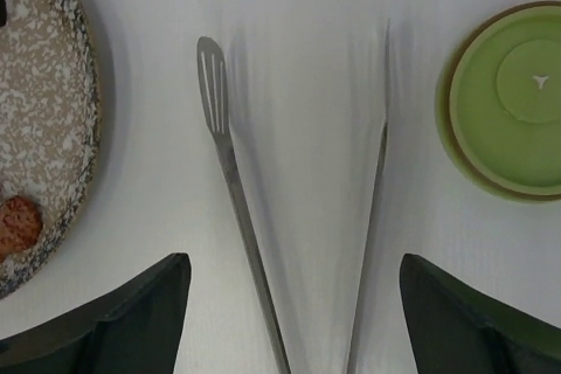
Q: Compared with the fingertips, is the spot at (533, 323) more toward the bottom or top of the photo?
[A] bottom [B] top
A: A
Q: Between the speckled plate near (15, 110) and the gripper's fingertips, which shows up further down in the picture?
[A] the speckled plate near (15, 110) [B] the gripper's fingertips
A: B
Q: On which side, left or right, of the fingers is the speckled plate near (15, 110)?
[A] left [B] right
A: A
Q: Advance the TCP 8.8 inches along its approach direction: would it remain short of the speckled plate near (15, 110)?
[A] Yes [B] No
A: B
